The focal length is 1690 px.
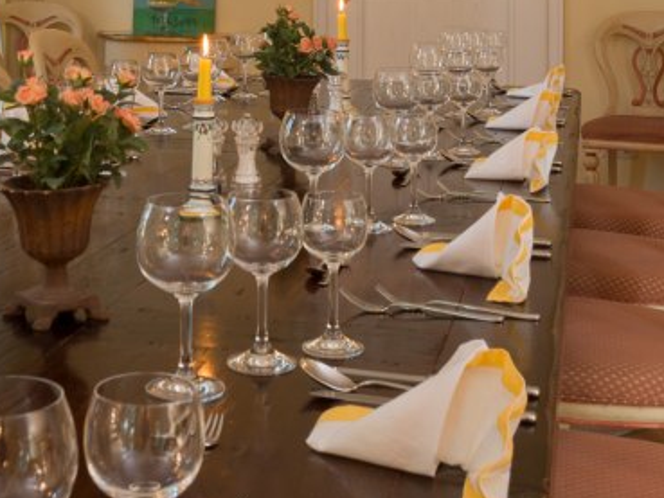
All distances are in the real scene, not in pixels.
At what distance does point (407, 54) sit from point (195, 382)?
600 centimetres

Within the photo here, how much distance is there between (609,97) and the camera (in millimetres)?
7515

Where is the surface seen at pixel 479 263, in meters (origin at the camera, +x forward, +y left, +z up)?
(2.33, -0.20, -0.02)

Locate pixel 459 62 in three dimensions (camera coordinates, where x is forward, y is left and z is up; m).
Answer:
(5.03, -0.37, 0.55)

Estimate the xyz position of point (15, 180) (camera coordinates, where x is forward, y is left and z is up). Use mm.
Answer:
(2035, 385, 82)

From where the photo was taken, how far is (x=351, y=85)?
5150mm

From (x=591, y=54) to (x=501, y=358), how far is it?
20.6 feet

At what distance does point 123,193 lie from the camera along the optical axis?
3077mm

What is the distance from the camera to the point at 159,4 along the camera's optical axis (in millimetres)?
7646

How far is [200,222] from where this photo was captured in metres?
1.68

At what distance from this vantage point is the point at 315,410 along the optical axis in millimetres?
1629

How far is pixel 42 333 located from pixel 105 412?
889 millimetres

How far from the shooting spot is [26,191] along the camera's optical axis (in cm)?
196

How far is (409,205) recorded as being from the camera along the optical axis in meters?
2.97

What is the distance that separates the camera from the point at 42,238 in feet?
6.51
